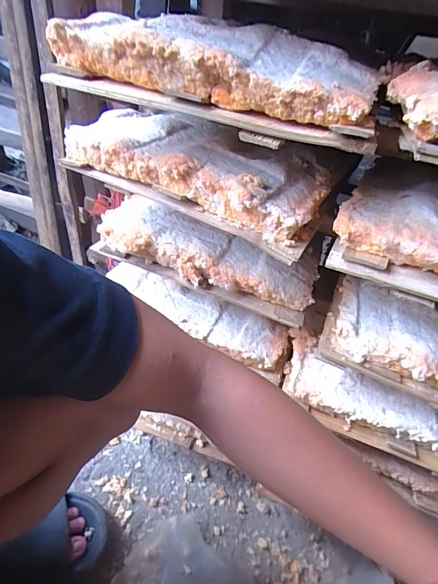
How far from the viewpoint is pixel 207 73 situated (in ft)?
0.71

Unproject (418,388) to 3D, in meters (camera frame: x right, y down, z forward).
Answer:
(0.163, 0.079, 0.298)

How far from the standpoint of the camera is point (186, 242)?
349 millimetres

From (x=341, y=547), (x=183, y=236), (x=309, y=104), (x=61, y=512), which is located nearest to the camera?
(x=309, y=104)

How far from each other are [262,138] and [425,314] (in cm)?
21.7

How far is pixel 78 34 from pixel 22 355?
200mm

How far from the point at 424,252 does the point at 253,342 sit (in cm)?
18.9

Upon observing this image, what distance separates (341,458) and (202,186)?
20.9 centimetres

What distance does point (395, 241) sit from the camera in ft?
0.81

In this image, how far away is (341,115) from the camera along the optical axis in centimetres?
20.5

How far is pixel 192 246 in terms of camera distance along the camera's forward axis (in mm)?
346

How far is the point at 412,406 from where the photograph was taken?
0.34 m

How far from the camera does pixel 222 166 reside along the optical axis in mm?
280

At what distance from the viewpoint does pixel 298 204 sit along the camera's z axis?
27.4 cm

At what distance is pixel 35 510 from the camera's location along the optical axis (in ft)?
0.94

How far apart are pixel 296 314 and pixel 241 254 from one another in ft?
0.26

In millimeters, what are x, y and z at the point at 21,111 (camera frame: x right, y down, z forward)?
(-215, -197, 396)

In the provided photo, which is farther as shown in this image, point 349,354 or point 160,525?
point 160,525

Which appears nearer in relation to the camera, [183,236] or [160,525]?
[183,236]

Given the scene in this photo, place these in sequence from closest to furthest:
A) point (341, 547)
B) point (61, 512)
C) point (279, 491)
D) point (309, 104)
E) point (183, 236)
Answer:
point (309, 104)
point (279, 491)
point (183, 236)
point (61, 512)
point (341, 547)

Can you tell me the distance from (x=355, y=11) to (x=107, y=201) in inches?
11.67

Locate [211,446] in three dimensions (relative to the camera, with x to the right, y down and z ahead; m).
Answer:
(-0.011, 0.232, 0.543)

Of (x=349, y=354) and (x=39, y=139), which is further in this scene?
(x=39, y=139)
